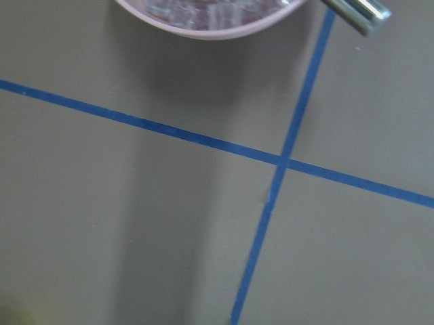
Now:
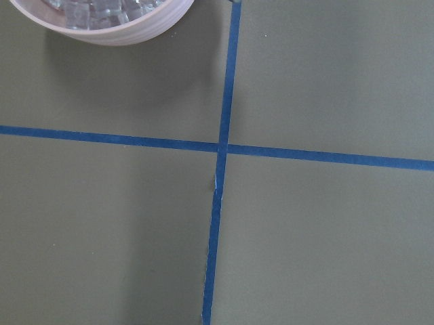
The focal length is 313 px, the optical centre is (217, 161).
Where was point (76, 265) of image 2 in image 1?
[114, 249]
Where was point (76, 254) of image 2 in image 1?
[115, 239]
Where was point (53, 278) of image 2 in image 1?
[89, 257]
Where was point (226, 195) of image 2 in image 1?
[277, 210]
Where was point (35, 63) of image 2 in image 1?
[93, 29]
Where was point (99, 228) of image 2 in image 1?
[141, 218]
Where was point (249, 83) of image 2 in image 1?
[326, 98]
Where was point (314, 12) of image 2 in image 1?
[416, 32]
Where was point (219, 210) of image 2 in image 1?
[267, 223]
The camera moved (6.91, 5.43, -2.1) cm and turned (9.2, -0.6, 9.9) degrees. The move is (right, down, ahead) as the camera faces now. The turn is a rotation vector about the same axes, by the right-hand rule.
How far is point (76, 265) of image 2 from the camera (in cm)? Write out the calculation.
In image 1: (114, 249)
Lens distortion: small
With the camera's turn undone = (114, 249) rotated by (-9.2, 0.6, -9.9) degrees = (133, 323)
Shift in y = 323 − 265 = 58 px
Pixels from centre = 323 − 161 = 162 px
Depth = (focal length × move down − pixels from centre × move ahead) ÷ shift = (313 × 5.43 − 162 × (-2.1)) ÷ 58 = (1699.59 − (-340.2)) ÷ 58 = 2039.79 ÷ 58 = 35.2 cm
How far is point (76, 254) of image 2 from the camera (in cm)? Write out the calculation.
In image 1: (115, 239)
Lens distortion: small
With the camera's turn undone = (115, 239) rotated by (-9.2, 0.6, -9.9) degrees = (133, 312)
Shift in y = 312 − 254 = 58 px
Pixels from centre = 312 − 161 = 151 px
Depth = (focal length × move down − pixels from centre × move ahead) ÷ shift = (313 × 5.43 − 151 × (-2.1)) ÷ 58 = (1699.59 − (-317.1)) ÷ 58 = 2016.69 ÷ 58 = 34.8 cm
